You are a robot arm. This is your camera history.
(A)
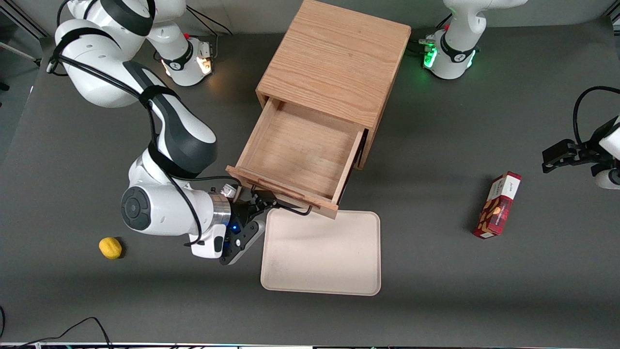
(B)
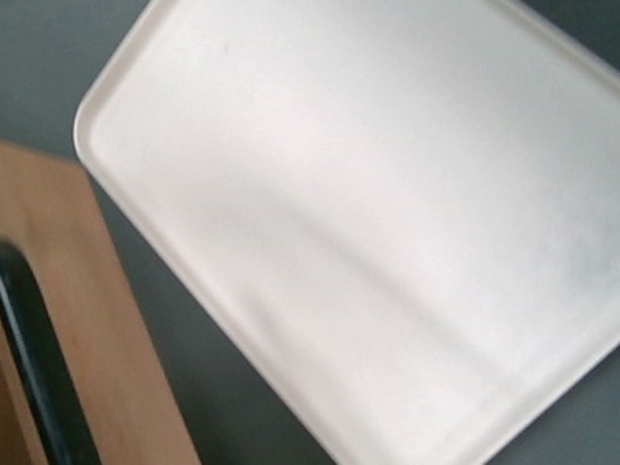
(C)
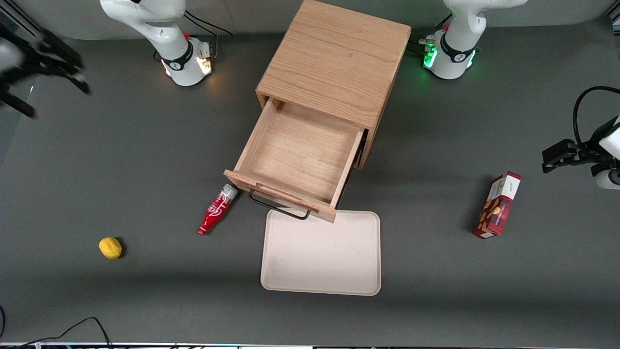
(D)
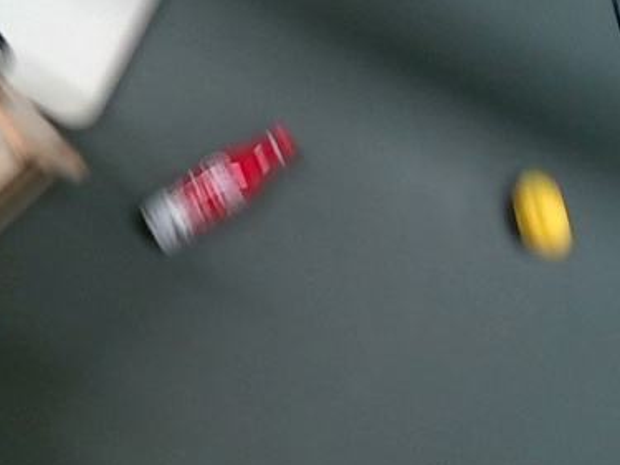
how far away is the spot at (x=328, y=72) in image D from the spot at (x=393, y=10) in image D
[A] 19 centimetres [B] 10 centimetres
[B] 10 centimetres
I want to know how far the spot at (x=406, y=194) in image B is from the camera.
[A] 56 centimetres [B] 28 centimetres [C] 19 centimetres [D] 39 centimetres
[D] 39 centimetres
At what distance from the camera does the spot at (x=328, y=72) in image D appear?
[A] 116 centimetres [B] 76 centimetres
[B] 76 centimetres
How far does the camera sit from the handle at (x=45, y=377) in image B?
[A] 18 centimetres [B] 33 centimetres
[A] 18 centimetres
